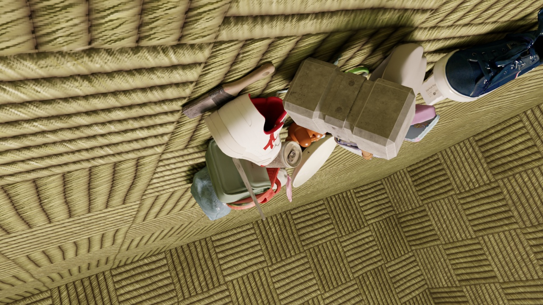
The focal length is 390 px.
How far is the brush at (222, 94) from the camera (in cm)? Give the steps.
Edges: (185, 115), (273, 65)
Real span across the line of sight: about 14.2 cm
Span in the image = sqrt((273 - 185)^2 + (115 - 65)^2) = 101 px
Distance from the camera = focal length * real span / span in the image = 390 * 14.2 / 101 = 54.8 cm
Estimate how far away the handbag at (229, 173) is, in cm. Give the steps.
Edges: (213, 139), (232, 202)
Real span across the line of sight: about 12.7 cm
Span in the image = sqrt((232 - 213)^2 + (202 - 139)^2) = 66 px
Distance from the camera = focal length * real span / span in the image = 390 * 12.7 / 66 = 75.0 cm
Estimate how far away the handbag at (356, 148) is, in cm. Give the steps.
Edges: (336, 137), (377, 157)
Real span across the line of sight: about 12.3 cm
Span in the image = sqrt((377 - 336)^2 + (157 - 137)^2) = 46 px
Distance from the camera = focal length * real span / span in the image = 390 * 12.3 / 46 = 104.3 cm
